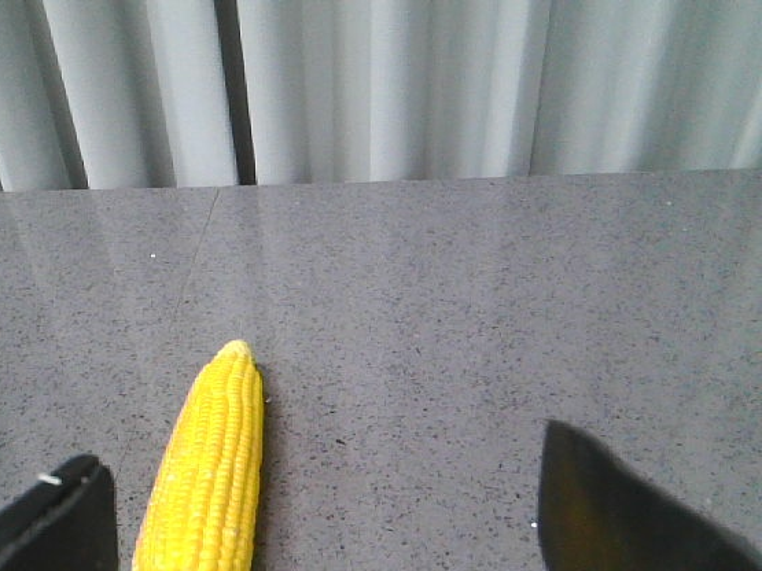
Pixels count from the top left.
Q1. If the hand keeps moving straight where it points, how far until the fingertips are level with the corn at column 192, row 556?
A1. 127 millimetres more.

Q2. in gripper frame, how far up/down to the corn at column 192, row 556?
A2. The gripper should go 120 millimetres down.

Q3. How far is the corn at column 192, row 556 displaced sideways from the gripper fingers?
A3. It comes to 55 millimetres left.

